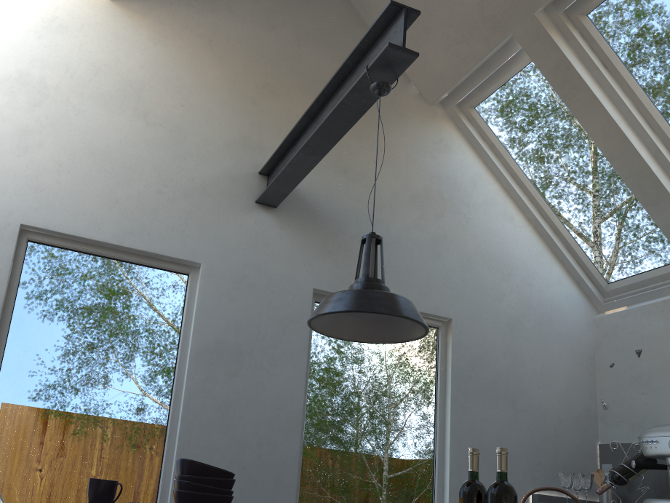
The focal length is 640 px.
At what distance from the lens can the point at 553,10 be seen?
12.6 ft

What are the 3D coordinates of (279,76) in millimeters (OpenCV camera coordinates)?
(-350, -1119, 4202)

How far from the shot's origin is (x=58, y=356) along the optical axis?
3155mm

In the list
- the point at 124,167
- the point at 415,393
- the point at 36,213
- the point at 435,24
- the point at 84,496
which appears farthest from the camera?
the point at 435,24

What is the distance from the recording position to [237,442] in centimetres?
333

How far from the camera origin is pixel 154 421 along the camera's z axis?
326 cm

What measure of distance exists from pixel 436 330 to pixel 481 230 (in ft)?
2.63

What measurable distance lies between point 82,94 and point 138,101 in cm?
32

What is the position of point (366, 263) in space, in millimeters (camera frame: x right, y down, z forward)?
(111, 44, 2327)

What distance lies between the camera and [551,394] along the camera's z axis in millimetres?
4359

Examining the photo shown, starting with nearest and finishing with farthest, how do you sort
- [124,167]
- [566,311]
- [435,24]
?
[124,167], [435,24], [566,311]

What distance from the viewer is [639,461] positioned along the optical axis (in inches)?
140

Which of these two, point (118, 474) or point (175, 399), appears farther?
point (175, 399)

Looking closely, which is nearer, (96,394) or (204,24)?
(96,394)

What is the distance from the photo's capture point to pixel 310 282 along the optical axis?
3832 millimetres

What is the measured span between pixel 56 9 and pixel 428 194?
2567 mm

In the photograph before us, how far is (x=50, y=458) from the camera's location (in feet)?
9.79

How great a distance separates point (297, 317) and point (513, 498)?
197 cm

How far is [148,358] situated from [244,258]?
2.66ft

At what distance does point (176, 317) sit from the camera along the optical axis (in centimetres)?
350

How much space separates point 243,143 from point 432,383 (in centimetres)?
191

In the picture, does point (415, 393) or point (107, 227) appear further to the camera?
point (415, 393)

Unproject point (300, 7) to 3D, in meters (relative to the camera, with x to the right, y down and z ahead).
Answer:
(-0.23, -1.63, 4.45)
